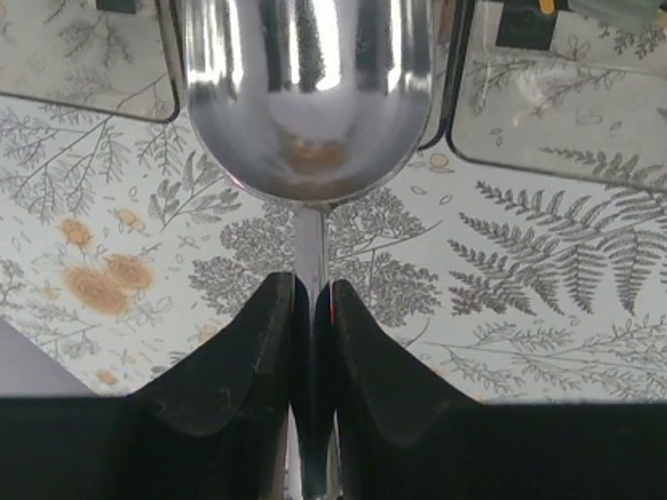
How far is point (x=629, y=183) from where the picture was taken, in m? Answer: 0.242
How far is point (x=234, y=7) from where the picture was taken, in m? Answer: 0.118
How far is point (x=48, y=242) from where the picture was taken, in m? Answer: 0.376
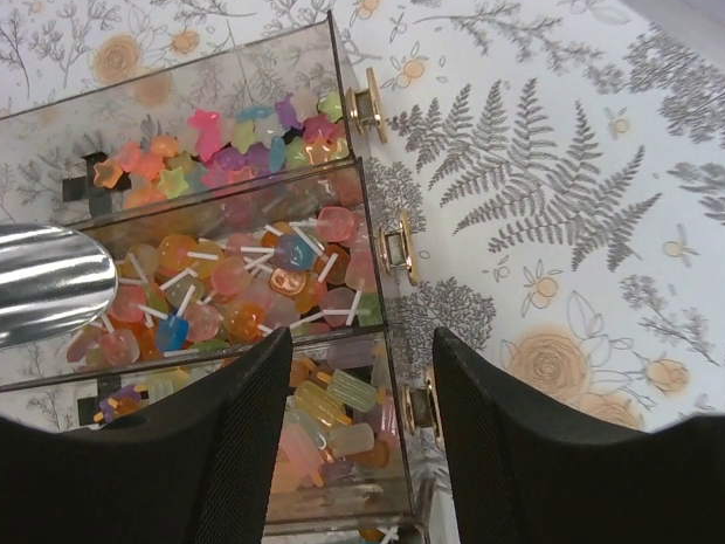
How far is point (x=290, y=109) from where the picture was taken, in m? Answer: 0.283
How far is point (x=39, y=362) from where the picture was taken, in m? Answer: 0.310
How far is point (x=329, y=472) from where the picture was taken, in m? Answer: 0.247
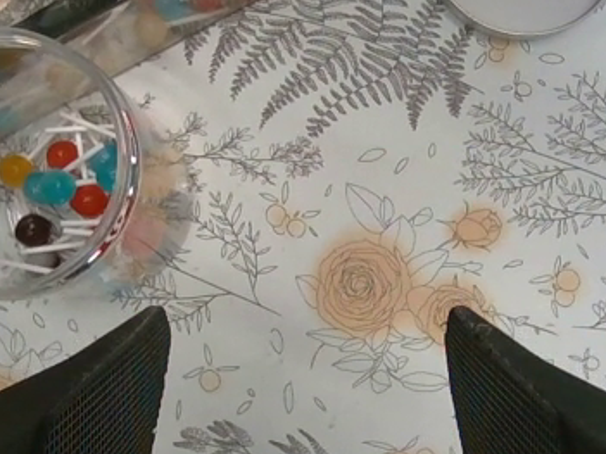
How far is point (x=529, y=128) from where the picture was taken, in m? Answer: 0.296
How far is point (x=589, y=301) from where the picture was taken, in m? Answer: 0.289
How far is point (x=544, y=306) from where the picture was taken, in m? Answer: 0.290
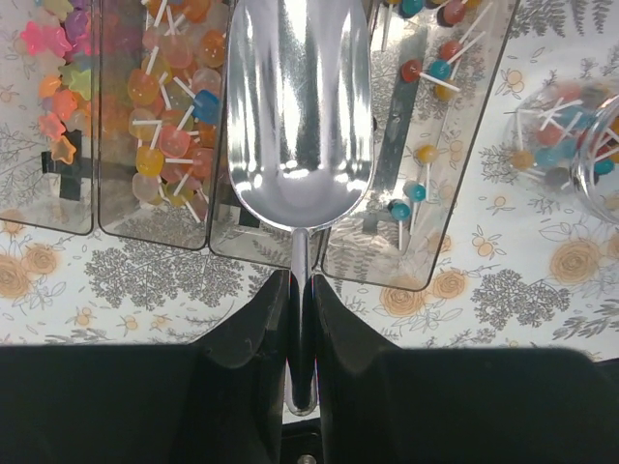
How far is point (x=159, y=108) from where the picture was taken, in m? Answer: 0.268
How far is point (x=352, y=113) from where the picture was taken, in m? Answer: 0.127
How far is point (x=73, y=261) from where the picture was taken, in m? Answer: 0.341
